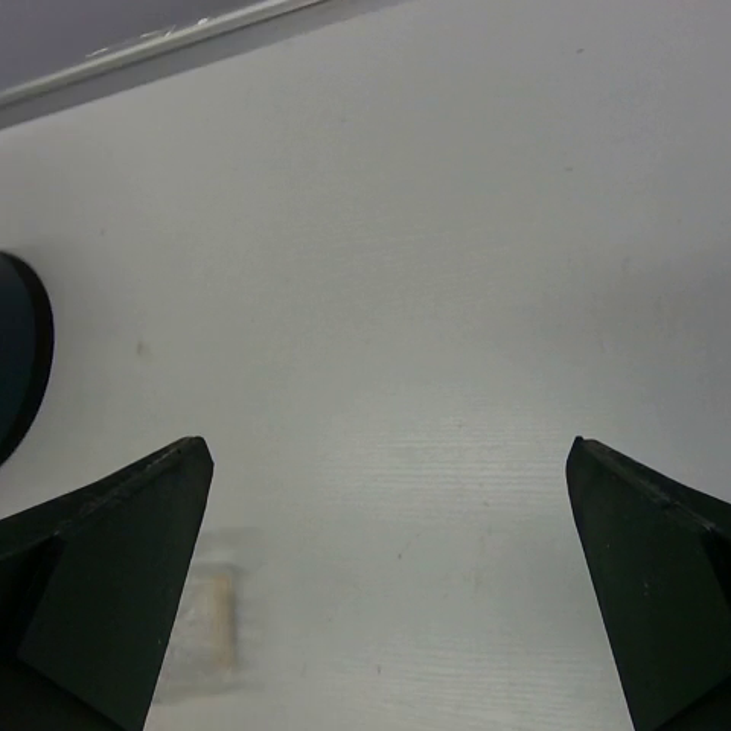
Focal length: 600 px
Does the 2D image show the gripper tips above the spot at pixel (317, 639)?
yes
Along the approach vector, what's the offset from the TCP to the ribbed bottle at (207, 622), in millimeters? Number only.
53
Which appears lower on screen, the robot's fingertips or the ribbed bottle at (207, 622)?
the ribbed bottle at (207, 622)
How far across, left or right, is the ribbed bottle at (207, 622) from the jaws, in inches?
4.9 to the left
